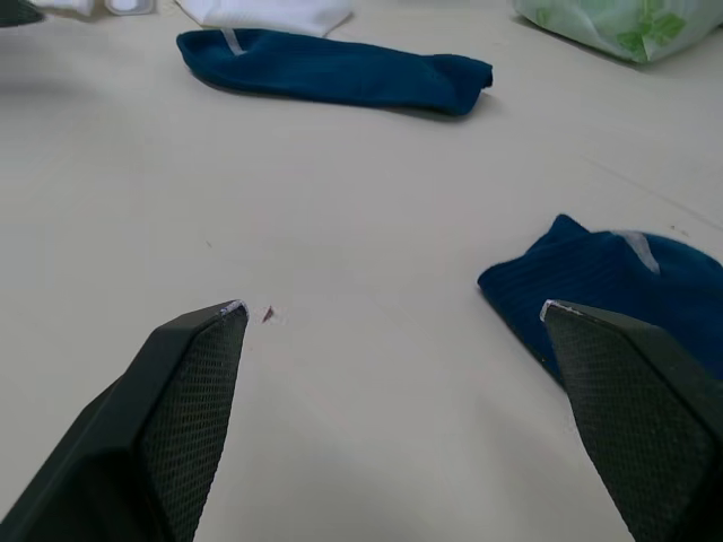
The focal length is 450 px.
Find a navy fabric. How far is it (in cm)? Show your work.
Location: (279, 62)
Endpoints: (180, 51), (480, 90)
Span in the image = √((480 - 180)² + (90 - 51)²) = 303 px
Real span ≈ 20.1 cm
Depth = focal length × real span / span in the image = 450 × 20.1 / 303 = 29.9 cm
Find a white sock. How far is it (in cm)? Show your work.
Location: (312, 17)
Endpoints: (193, 18), (345, 18)
Span in the image = 345 - 193 = 152 px
Real span ≈ 12.4 cm
Depth = focal length × real span / span in the image = 450 × 12.4 / 152 = 36.7 cm
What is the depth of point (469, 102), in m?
0.295
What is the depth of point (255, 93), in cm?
28.9
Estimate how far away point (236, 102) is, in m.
0.279
